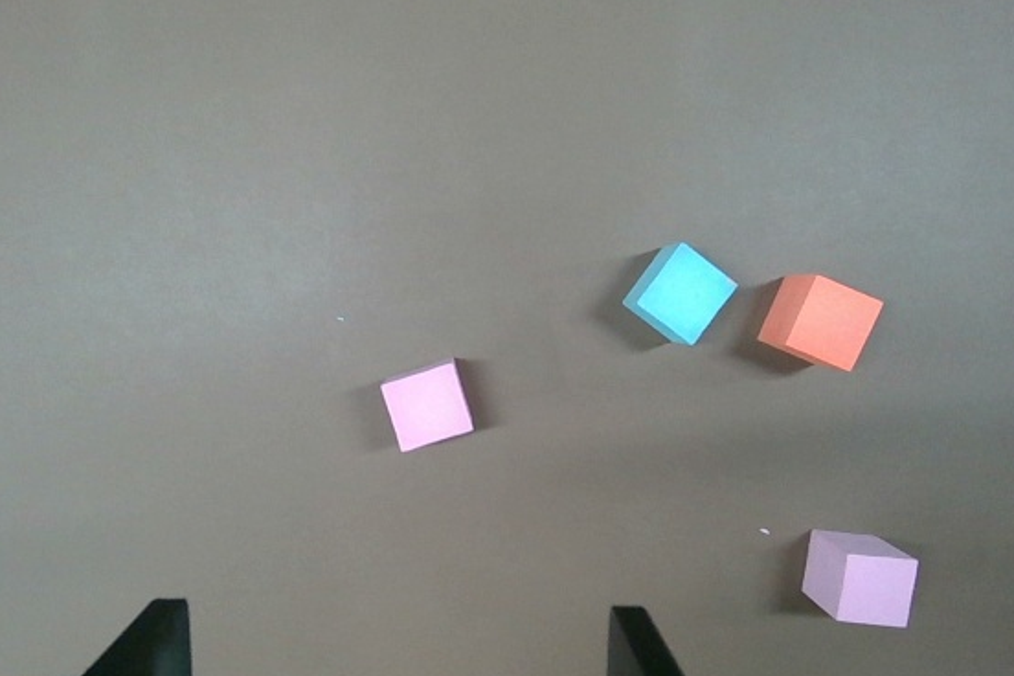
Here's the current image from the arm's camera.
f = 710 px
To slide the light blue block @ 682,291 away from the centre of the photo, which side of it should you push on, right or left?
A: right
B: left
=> B
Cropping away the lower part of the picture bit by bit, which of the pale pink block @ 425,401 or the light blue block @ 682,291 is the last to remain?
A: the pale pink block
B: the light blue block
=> B
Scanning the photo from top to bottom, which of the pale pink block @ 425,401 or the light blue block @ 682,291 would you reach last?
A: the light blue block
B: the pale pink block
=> B
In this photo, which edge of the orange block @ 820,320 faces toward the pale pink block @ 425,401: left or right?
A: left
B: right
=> A
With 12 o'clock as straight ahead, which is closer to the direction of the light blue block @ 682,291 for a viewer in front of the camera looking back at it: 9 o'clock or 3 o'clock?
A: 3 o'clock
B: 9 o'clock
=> B
